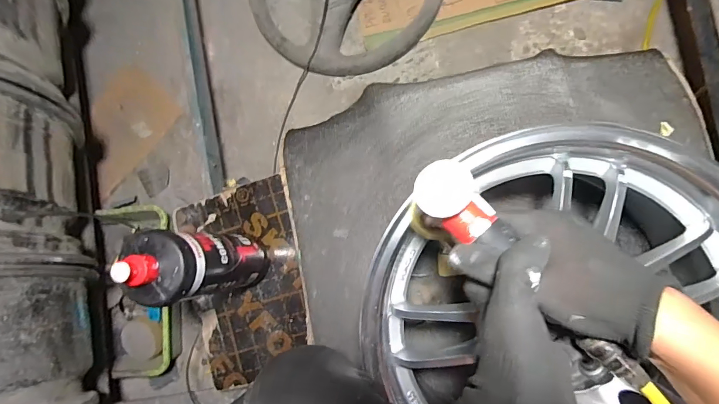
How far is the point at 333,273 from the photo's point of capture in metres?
0.608

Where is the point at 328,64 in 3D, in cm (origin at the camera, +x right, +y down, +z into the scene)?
(-6.2, -28.1, 83.9)

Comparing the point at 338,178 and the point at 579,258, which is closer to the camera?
the point at 579,258

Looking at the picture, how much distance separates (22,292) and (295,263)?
13.45 inches

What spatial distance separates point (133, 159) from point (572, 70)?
35.00 inches

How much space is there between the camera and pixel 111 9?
96.1 cm

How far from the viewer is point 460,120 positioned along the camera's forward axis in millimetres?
604

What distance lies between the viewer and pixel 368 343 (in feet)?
1.318

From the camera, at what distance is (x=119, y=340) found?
0.818 m

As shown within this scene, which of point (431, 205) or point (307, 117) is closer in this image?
point (431, 205)

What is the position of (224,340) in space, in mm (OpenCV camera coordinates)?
(-217, 224, 643)

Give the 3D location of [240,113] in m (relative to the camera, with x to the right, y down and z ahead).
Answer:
(-0.252, -0.188, 0.868)

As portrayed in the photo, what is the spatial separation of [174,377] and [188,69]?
2.015 feet

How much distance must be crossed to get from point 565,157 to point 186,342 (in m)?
0.792

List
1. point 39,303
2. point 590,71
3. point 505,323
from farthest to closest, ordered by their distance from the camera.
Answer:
point 590,71 > point 39,303 > point 505,323

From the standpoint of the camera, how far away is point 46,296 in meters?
0.528

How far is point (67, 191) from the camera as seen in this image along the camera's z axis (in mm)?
647

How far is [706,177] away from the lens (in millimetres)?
373

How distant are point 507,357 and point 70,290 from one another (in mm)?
612

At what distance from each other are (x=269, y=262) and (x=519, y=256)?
46.9 centimetres

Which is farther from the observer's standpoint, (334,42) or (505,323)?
(334,42)

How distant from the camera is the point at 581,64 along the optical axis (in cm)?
61.5

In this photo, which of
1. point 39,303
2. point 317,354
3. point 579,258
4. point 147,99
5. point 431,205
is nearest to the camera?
point 579,258
